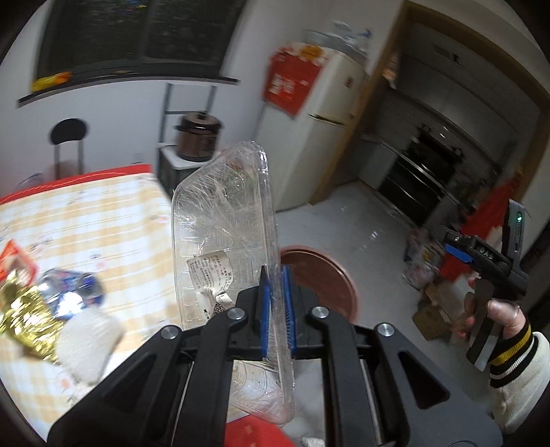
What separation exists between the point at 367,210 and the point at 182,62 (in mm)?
2529

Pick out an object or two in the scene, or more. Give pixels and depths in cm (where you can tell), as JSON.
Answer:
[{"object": "gold foil bag", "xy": [23, 316]}, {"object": "blue wrapper", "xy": [72, 292]}, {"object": "checked table", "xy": [85, 213]}, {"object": "white wad", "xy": [89, 340]}, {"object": "red packet", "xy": [13, 257]}, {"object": "brown trash bin", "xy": [322, 271], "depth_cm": 55.5}]

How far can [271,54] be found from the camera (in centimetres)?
131.0

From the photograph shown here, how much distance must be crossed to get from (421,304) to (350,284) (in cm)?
154.6

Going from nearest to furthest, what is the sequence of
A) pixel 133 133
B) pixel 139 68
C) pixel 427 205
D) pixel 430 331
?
pixel 139 68 < pixel 133 133 < pixel 430 331 < pixel 427 205

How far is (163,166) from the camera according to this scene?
52.74 inches

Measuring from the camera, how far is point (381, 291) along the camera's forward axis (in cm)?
151.7

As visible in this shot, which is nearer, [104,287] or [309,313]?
[309,313]

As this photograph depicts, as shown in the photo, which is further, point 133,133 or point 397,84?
point 397,84

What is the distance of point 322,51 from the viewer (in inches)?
41.08

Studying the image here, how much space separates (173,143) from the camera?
4.332 ft

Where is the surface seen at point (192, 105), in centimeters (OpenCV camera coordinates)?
(-58.6, -81.2, 125.5)

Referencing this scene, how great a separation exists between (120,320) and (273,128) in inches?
62.52

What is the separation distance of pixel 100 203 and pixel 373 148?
3.10m

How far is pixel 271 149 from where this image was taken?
1.62m

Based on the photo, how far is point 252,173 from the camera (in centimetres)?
14.2

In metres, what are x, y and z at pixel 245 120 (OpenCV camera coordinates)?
(-0.256, -0.863, 1.672)

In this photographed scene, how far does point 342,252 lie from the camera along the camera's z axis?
172.0 cm
